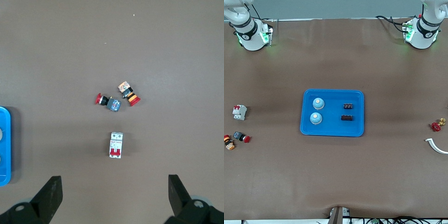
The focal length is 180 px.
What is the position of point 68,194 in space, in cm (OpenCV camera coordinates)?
(-14.9, 28.3, 62.9)

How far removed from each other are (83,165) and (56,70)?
328 millimetres

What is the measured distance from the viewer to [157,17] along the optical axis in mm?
566

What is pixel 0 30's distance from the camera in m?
0.612

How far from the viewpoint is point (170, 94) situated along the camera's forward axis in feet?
1.899

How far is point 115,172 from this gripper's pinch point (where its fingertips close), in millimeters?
470

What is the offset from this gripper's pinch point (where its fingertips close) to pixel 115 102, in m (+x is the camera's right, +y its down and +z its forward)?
(0.009, -0.090, 0.404)

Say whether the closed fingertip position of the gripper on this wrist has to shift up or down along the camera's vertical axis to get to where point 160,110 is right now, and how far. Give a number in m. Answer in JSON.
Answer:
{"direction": "up", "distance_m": 0.064}

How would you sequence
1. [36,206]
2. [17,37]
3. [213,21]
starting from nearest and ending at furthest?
[36,206]
[213,21]
[17,37]

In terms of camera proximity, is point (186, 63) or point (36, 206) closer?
point (36, 206)

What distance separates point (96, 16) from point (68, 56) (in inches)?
6.22

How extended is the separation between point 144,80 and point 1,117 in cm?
48.8

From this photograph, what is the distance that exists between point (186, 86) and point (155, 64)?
0.413 feet

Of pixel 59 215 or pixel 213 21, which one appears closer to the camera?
pixel 213 21

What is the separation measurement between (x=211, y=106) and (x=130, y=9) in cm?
40.8

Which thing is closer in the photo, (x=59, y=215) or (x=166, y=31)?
(x=166, y=31)

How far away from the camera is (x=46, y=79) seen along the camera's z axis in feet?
2.000

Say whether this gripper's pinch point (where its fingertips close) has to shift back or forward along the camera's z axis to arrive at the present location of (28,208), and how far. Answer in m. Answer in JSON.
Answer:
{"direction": "back", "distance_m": 0.056}

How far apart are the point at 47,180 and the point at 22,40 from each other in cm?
47.3

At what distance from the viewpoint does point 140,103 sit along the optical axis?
1.934 ft

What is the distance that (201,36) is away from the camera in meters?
0.558

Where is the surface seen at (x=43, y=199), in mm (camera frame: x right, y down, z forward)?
(-44, 57, 120)

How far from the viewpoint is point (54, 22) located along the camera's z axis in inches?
23.44

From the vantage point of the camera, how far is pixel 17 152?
635 millimetres

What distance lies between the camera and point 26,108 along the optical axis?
622 mm

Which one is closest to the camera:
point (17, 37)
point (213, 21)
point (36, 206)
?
point (36, 206)

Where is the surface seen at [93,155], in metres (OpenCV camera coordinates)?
(-0.061, 0.147, 0.613)
